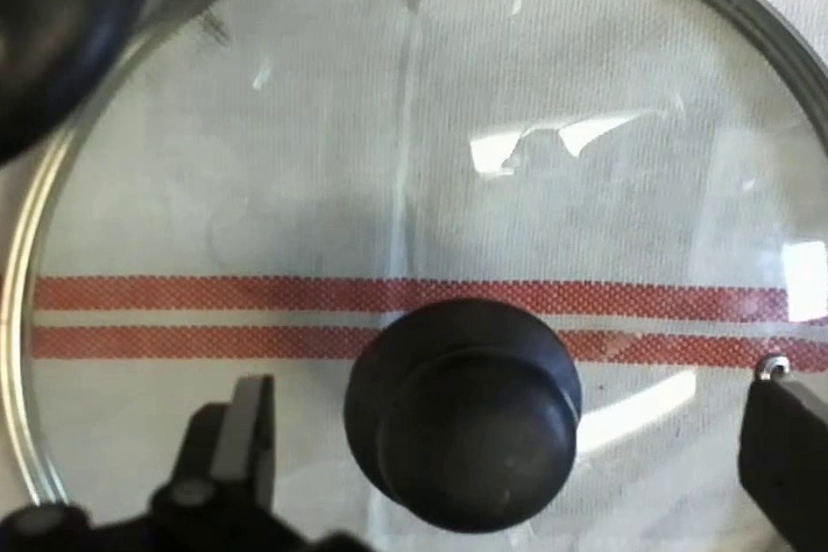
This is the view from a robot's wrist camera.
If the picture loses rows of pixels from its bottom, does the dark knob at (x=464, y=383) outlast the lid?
no
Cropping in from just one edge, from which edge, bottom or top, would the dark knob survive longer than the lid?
top
